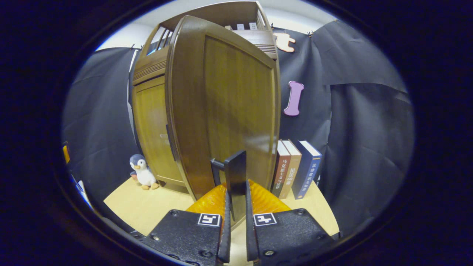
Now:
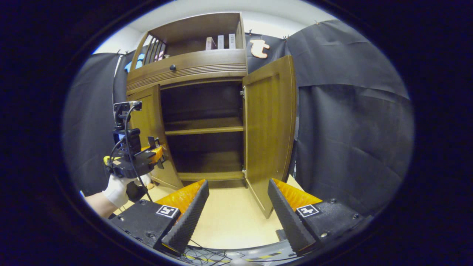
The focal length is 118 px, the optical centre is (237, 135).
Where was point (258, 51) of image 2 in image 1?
[284, 45]
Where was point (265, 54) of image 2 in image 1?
[292, 48]
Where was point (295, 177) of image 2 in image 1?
[318, 186]
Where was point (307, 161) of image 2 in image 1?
[335, 171]
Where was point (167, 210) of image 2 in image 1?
on the gripper
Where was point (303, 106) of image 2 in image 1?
[336, 107]
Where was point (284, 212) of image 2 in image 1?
on the gripper
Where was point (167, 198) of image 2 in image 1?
on the gripper
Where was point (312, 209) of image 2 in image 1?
on the gripper
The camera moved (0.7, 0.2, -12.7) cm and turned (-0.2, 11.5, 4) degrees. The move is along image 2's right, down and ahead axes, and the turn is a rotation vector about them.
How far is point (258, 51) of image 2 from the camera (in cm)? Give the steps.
Match in image 1: (284, 45)
Lens distortion: too large to triangulate
Depth ≈ 81.7 cm
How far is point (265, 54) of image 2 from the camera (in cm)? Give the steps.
Match in image 1: (292, 48)
Lens distortion: too large to triangulate
Depth ≈ 84.0 cm
